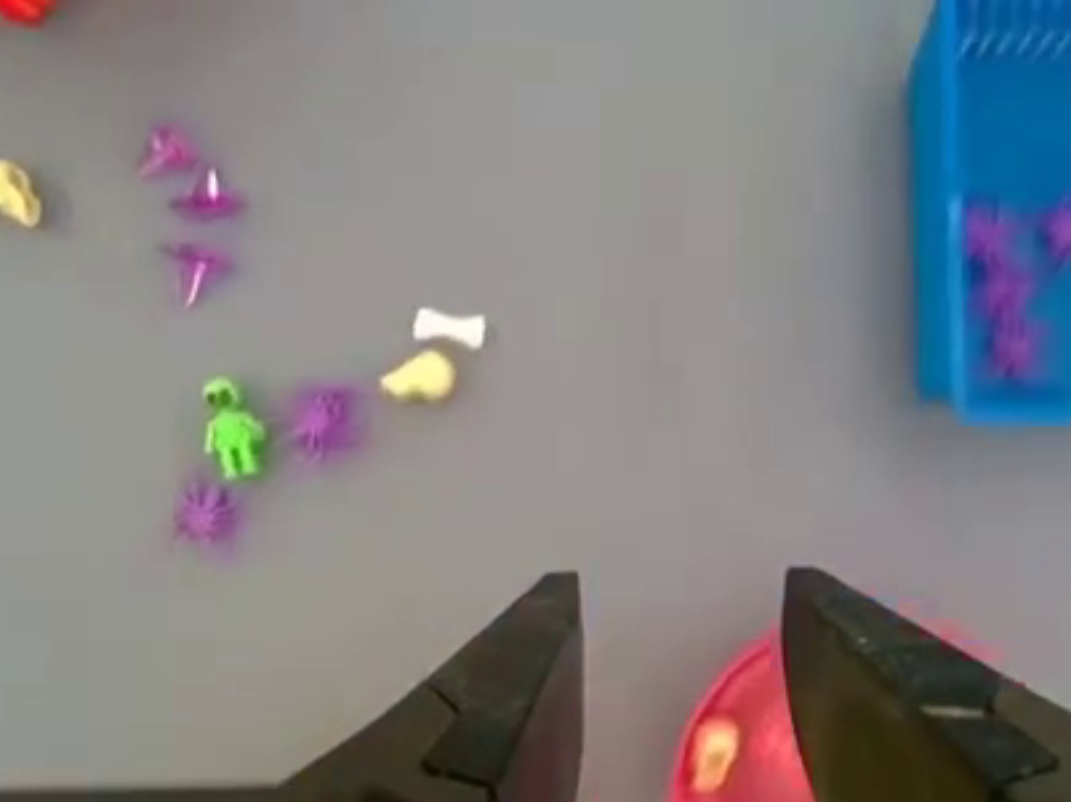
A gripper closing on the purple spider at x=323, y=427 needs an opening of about 2.4 centimeters.
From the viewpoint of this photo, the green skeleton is 29.8 centimeters away.
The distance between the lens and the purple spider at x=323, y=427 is 30.1 centimeters.
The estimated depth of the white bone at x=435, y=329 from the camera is 30.8 centimeters.
